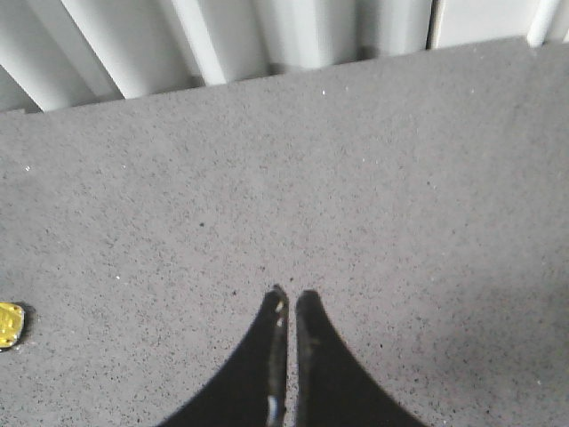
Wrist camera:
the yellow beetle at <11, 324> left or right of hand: Left.
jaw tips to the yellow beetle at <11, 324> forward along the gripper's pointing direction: 278 mm.
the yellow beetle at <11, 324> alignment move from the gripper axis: Left: 276 mm and down: 198 mm.
